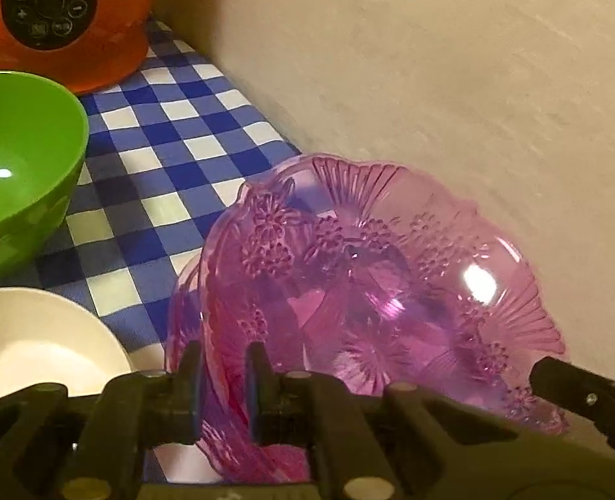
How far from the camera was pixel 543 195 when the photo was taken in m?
0.258

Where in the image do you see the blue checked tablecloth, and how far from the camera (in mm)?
(176, 130), 380 mm

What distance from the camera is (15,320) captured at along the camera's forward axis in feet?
0.674

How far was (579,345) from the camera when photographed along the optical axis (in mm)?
262

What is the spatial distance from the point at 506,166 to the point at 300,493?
0.257 m

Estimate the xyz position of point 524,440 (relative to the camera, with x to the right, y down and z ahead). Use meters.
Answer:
(0.039, 0.033, 0.073)

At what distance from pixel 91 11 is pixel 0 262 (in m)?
0.217

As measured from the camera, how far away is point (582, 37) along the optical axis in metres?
0.206

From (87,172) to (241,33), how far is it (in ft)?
0.682

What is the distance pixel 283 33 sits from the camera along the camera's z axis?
385 mm

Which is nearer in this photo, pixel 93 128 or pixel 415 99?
pixel 415 99

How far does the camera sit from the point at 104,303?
26.0 centimetres

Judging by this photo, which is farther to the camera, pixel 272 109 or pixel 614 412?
pixel 272 109

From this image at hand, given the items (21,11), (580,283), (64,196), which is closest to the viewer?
(64,196)

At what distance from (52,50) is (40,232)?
0.615 ft

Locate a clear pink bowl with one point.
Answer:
(370, 292)

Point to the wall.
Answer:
[467, 85]

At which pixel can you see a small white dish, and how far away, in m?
[8, 363], 0.213 m

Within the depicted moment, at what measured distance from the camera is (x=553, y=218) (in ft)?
0.842

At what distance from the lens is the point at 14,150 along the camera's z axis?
275 mm

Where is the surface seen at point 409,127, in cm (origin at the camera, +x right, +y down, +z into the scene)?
(7.2, -8.3, 32.0)
